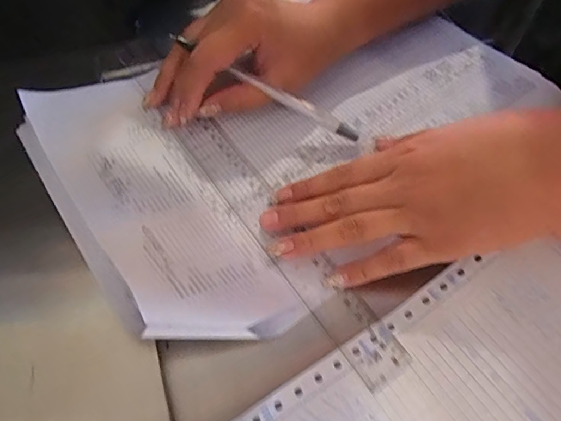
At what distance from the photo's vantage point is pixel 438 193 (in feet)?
0.726

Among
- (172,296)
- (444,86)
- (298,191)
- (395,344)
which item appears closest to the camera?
(172,296)

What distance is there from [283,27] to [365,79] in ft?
0.284

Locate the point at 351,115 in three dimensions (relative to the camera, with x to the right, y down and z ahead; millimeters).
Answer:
(53, -71, 322)

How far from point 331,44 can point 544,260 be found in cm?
19.6

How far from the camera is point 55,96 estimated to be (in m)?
0.297

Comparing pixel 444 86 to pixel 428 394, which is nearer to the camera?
pixel 428 394

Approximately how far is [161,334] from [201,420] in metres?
0.049

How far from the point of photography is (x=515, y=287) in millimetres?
233

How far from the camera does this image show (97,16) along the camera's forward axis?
33.5 centimetres

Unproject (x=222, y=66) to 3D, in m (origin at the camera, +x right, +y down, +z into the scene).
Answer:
(-0.038, -0.093, 0.278)

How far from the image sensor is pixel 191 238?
25.4 cm

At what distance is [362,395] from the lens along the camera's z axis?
0.224 meters

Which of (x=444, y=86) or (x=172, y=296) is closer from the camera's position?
(x=172, y=296)

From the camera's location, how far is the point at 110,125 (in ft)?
0.968

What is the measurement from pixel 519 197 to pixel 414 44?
0.203 m

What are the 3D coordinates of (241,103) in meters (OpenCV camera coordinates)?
(-0.028, -0.075, 0.303)

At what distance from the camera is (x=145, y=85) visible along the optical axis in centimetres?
33.0

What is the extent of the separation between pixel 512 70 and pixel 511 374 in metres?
0.226

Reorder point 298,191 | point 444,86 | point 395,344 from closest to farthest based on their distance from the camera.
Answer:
point 395,344
point 298,191
point 444,86

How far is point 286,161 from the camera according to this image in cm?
29.8

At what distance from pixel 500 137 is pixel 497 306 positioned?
0.091 metres

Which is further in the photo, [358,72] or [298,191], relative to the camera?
[358,72]
